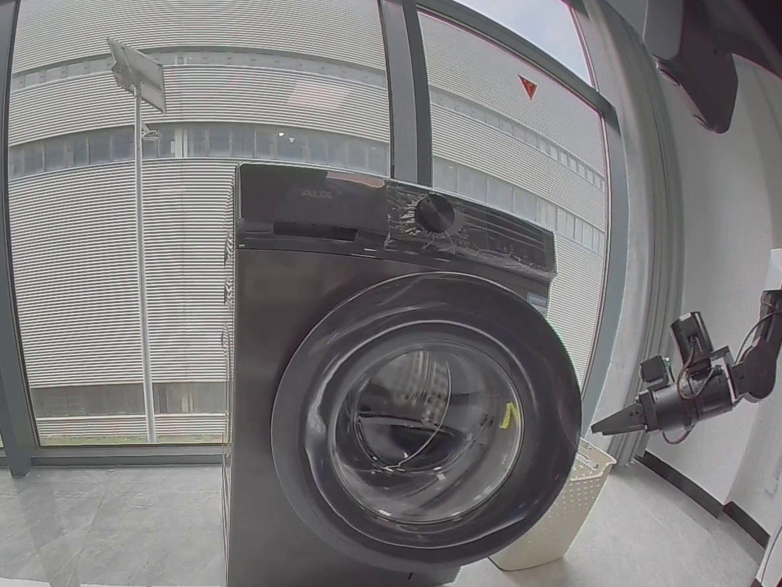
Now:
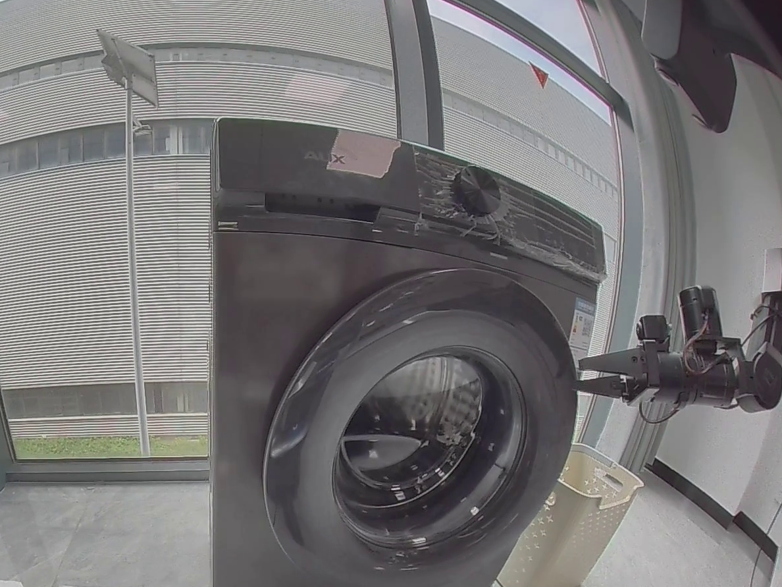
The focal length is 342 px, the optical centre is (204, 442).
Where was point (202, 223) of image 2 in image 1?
[207, 225]
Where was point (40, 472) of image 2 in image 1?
[64, 457]
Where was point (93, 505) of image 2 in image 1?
[115, 484]
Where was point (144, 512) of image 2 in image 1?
[161, 490]
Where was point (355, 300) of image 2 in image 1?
[339, 298]
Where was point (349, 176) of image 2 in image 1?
[336, 207]
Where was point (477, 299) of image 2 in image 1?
[437, 296]
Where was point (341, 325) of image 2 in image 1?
[329, 317]
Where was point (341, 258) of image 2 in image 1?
[328, 268]
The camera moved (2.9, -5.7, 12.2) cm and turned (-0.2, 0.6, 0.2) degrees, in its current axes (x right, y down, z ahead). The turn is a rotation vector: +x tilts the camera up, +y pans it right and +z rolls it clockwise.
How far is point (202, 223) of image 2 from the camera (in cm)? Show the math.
In image 1: (207, 225)
Lens distortion: too large to triangulate
Depth: about 92.9 cm
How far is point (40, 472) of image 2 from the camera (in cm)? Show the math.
In image 1: (64, 457)
Lens distortion: too large to triangulate
Depth: about 119.7 cm
